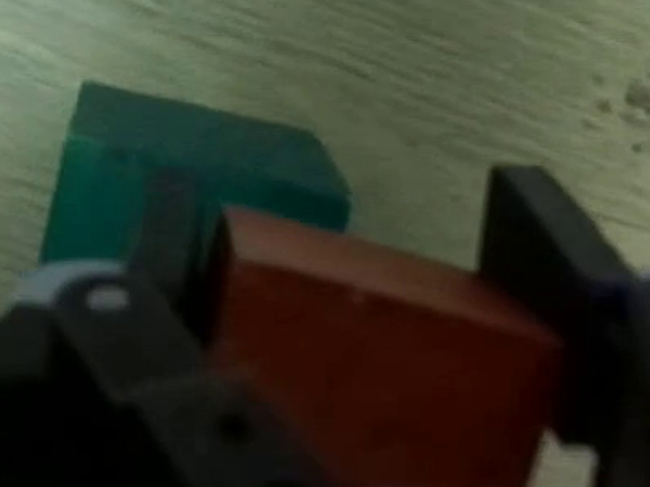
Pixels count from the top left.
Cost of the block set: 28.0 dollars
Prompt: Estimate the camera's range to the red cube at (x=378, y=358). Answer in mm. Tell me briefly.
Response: 145 mm from the camera.

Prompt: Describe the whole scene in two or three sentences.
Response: A dark gripper is holding a reddish block between its two jaws. A green block sits behind it on a pale surface with a wood-like grain. The picture is dim and somewhat blurry.

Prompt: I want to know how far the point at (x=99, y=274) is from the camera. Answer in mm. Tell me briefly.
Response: Depth: 129 mm.

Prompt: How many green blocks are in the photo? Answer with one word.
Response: One

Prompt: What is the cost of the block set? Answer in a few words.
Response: 28.0 dollars

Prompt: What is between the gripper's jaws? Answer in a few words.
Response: A reddish block

